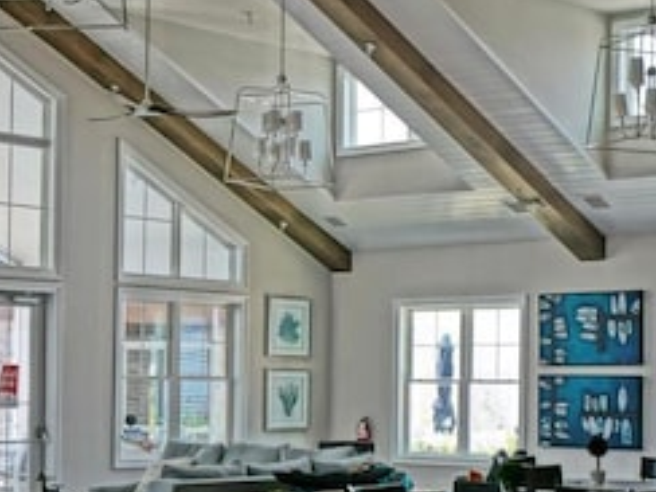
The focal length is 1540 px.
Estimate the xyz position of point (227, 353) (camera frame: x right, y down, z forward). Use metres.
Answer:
(-0.98, 1.06, 15.12)

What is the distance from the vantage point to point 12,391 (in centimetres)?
1327

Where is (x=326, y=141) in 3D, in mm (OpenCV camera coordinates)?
(-8, -1000, 14886)

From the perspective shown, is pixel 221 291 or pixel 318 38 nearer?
pixel 318 38

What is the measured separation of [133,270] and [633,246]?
4549mm

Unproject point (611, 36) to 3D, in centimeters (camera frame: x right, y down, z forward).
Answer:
(234, -173, 1276)

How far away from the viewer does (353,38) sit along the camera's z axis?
11793mm

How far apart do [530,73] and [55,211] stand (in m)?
4.41

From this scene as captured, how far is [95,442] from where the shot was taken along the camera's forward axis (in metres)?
13.8

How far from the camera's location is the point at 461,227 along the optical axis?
14530 mm

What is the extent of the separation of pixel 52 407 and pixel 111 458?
81cm

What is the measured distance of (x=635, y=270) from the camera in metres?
13.7

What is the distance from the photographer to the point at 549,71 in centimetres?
1217

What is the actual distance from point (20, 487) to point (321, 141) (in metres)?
4.33

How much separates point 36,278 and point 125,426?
5.34 feet

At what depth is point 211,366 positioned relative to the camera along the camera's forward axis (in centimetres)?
1496

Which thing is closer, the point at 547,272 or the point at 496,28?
the point at 496,28

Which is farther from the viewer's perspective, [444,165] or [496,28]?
[444,165]

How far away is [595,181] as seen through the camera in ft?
42.3

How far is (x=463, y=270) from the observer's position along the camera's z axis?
1497cm

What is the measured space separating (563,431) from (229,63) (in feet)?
14.9
